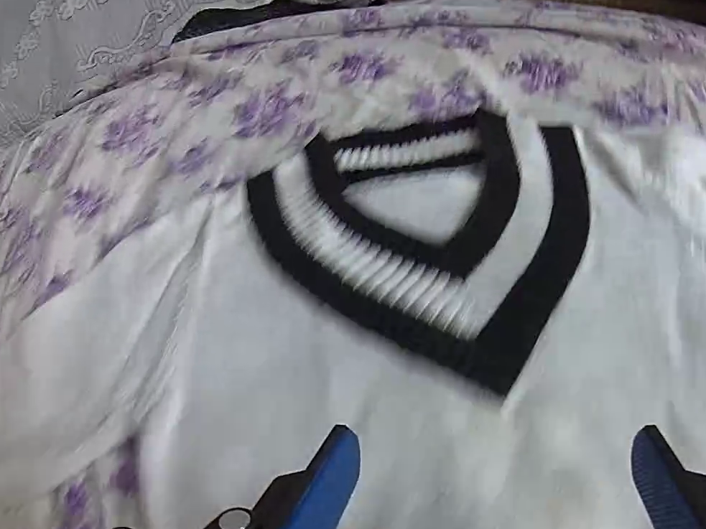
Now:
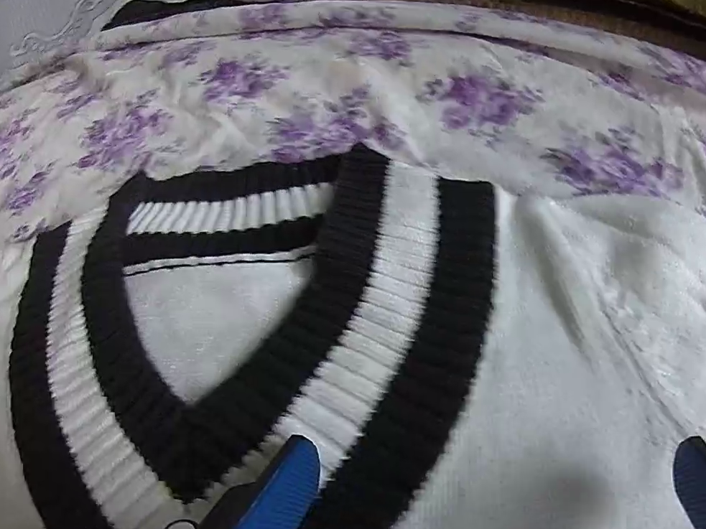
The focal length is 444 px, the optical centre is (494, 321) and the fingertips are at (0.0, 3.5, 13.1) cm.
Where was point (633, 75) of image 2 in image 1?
[640, 46]
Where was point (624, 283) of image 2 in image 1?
[653, 172]
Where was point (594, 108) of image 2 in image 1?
[617, 72]
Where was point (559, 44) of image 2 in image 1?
[586, 29]
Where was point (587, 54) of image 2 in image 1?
[606, 35]
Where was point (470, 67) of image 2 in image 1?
[532, 51]
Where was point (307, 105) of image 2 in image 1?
[427, 83]
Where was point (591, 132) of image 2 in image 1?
[618, 88]
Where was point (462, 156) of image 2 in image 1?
[539, 110]
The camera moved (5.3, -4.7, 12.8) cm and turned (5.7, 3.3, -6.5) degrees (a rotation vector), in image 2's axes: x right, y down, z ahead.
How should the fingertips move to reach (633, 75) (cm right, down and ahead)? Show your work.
Match in image 1: (640, 46)
Lens distortion: too large to triangulate
Estimated depth ≈ 25.8 cm
Right of the camera ≈ 9.5 cm
Down from the camera ≈ -16.8 cm
Offset = (right, down, depth) − fingertips = (9.5, -16.8, 25.8) − (0.0, 3.5, 13.1) = (9.5, -20.3, 12.7) cm
Between the fingers? no
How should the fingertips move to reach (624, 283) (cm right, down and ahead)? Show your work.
Match in image 1: (653, 172)
Lens distortion: too large to triangulate
Estimated depth ≈ 16.7 cm
Right of the camera ≈ 5.1 cm
Down from the camera ≈ -1.5 cm
Offset = (right, down, depth) − fingertips = (5.1, -1.5, 16.7) − (0.0, 3.5, 13.1) = (5.1, -5.0, 3.6) cm
Between the fingers? no
